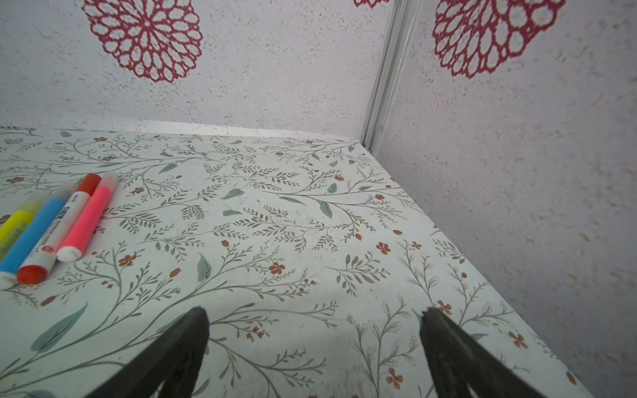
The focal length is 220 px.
How far do I need to slide sideways to line up with the red cap @ x=89, y=183? 26.8 centimetres to the left
Given the gripper's current pointing direction, how far ahead of the fingertips is the blue pen @ x=54, y=209? 13.9 centimetres
Determine the left-right offset of the blue pen @ x=54, y=209 from the fingertips. 26.9 centimetres to the left
Would you need to slide right to line up with the pink pen @ x=78, y=238? no
Is the gripper more to the left than the pale translucent pen cap @ x=67, y=187 is? no
Range to the red cap @ x=89, y=183? 26.5 centimetres
Along the gripper's pointing direction, would the pale translucent pen cap @ x=67, y=187 lie beyond a 40 centimetres advance? no
